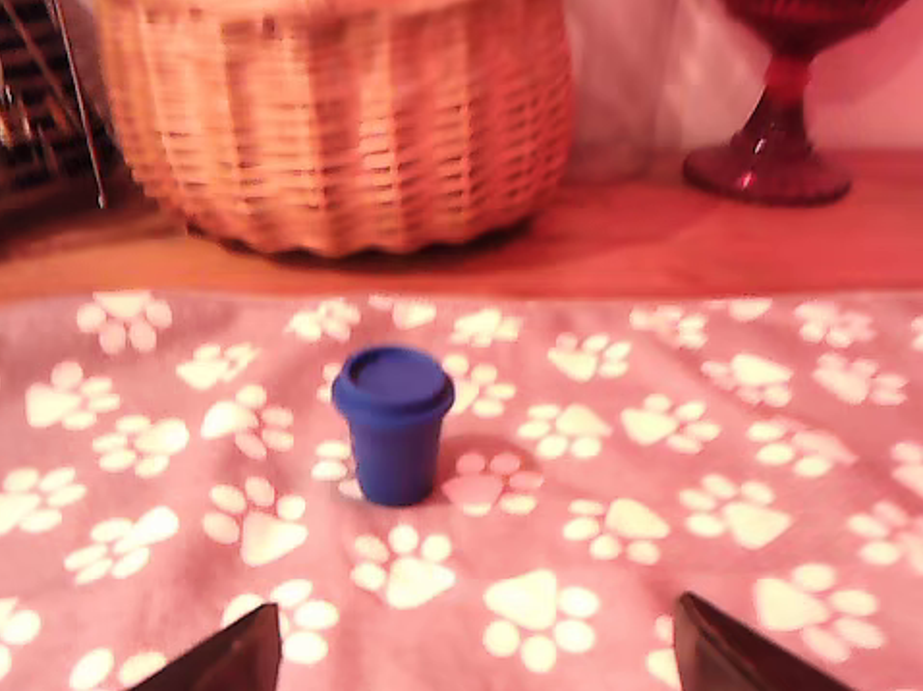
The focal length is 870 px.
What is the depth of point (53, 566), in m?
0.25
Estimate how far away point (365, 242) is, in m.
0.40
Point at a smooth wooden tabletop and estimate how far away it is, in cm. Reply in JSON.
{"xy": [895, 232], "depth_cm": 44.5}
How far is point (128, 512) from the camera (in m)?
0.27
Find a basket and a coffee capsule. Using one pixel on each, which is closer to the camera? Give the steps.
Basket: pixel (331, 95), depth ≈ 34.9 cm
Coffee capsule: pixel (392, 421), depth ≈ 24.4 cm
Depths: 24.4 < 34.9
Answer: coffee capsule
